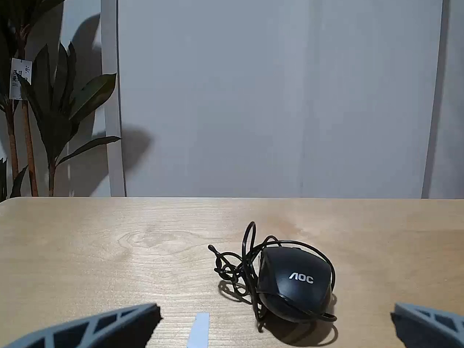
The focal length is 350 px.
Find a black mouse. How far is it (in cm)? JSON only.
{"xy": [295, 280], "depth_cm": 24.3}
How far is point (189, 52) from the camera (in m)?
1.415
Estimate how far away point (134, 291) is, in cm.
30.1
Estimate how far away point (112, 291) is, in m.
0.297
